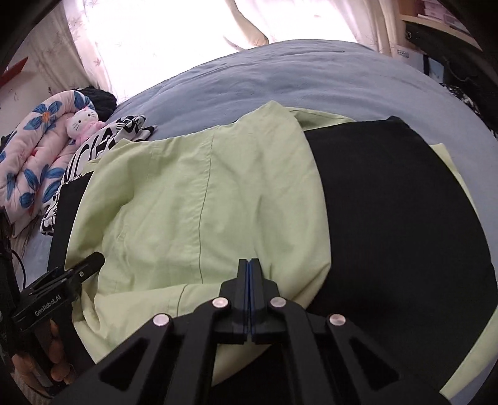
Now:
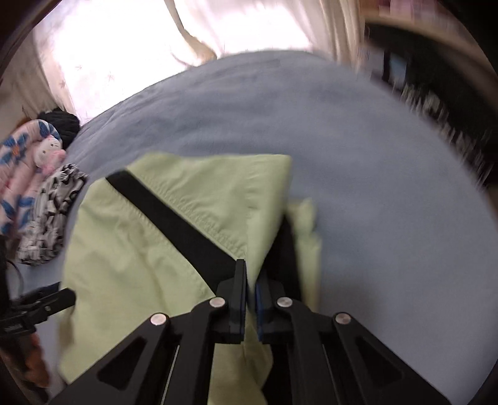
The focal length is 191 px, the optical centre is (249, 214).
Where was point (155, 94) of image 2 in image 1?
[218, 67]
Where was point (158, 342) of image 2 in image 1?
on the gripper
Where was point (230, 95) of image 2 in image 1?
[319, 68]
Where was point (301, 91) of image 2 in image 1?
[383, 74]
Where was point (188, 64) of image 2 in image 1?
[240, 47]
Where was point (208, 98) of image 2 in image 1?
[295, 67]
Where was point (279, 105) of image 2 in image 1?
[373, 81]
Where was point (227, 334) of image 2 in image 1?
on the gripper
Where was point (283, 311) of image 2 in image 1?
on the gripper
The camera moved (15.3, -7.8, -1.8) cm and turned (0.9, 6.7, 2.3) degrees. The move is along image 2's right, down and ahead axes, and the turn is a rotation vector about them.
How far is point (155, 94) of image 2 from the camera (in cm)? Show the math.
Match in image 1: (218, 67)
Lens distortion: too large to triangulate
Depth: about 54.5 cm
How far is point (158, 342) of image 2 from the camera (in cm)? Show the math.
Match in image 1: it moves with the camera, so can't triangulate
Depth: about 5.0 cm
